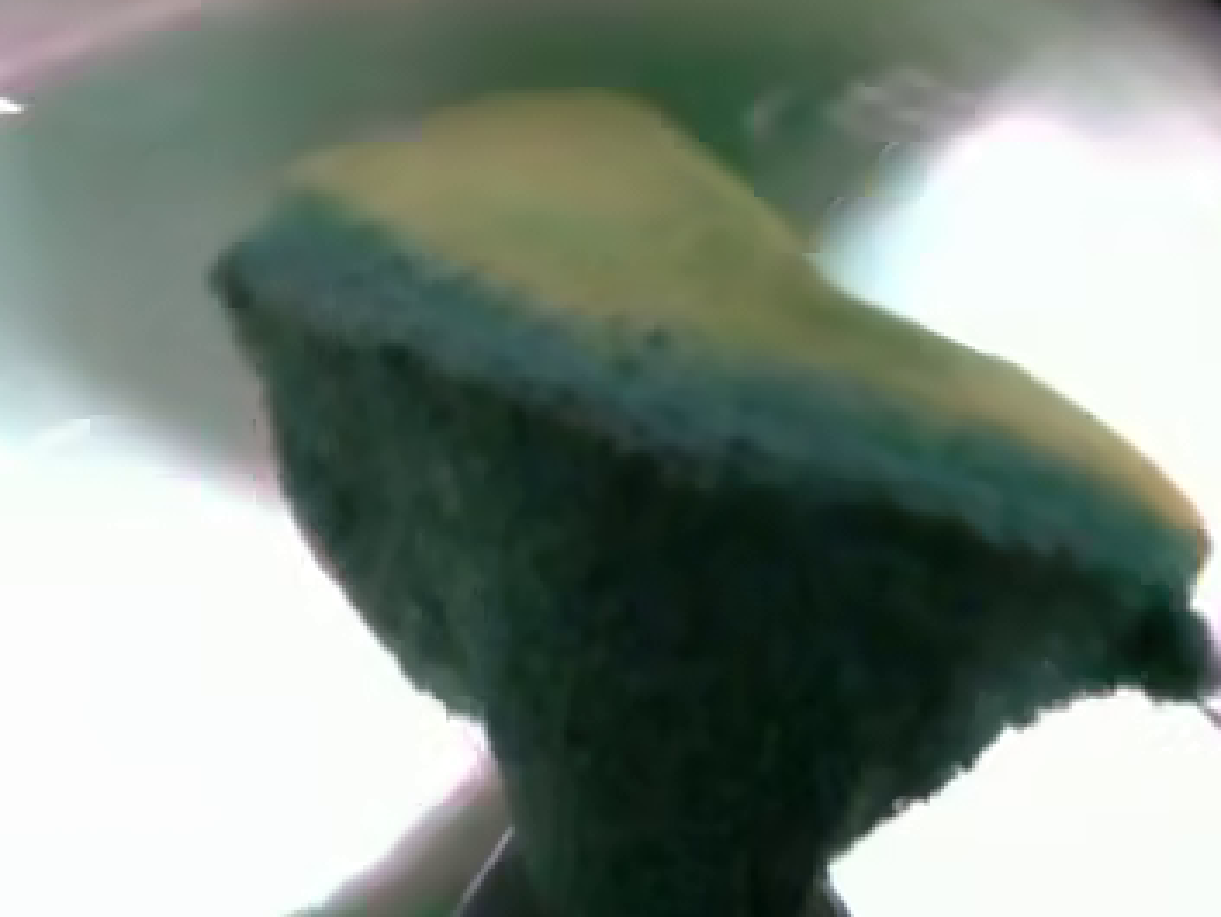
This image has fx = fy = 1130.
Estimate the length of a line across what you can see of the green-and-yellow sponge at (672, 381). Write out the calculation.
Physical size ~ 5.9 cm
Endpoints: (514, 95), (905, 804)
Size in the image = sqrt((905 - 514)**2 + (804 - 95)**2) = 810 px
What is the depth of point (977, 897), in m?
0.129
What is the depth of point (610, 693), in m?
0.073
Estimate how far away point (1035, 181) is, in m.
0.096
